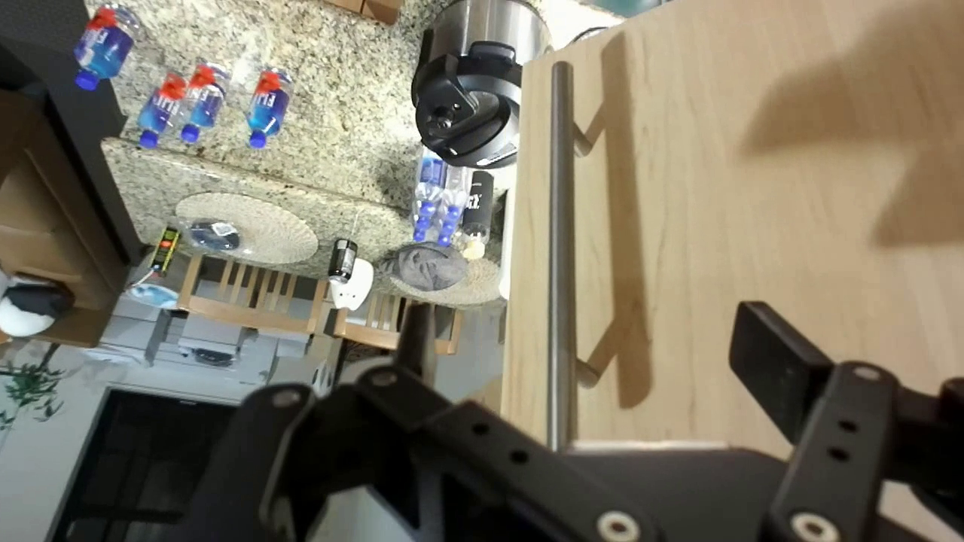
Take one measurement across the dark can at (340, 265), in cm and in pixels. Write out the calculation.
Physical size ~ 12.2 cm
Edges: (337, 281), (347, 239)
Apparent size = sqrt((347 - 337)**2 + (281 - 239)**2) = 43 px
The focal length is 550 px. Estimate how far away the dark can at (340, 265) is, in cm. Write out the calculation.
Distance from the camera = focal length * physical size / apparent size = 550 * 12.2 / 43 = 156.0 cm
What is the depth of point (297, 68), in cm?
115.6
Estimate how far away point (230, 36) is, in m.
1.095
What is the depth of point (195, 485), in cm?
434.9
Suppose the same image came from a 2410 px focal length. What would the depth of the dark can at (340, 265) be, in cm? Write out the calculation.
Distance from the camera = focal length * physical size / apparent size = 2410 * 12.2 / 43 = 683.8 cm
